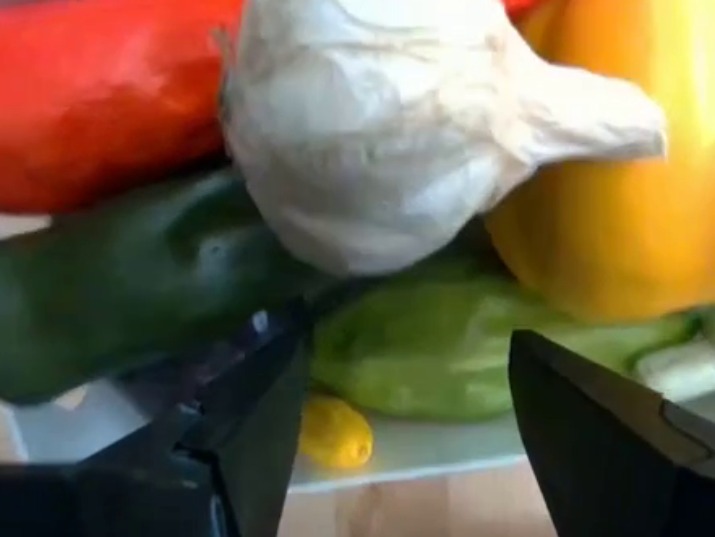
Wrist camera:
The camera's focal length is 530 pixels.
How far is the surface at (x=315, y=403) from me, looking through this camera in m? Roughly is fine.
0.16
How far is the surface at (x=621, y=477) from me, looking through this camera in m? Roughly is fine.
0.07
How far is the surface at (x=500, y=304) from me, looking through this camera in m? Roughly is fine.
0.15
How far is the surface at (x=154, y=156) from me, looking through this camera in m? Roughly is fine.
0.10
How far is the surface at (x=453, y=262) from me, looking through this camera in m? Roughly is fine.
0.15
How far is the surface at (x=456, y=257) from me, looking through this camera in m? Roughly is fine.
0.15
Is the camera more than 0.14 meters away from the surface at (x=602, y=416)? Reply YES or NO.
NO.
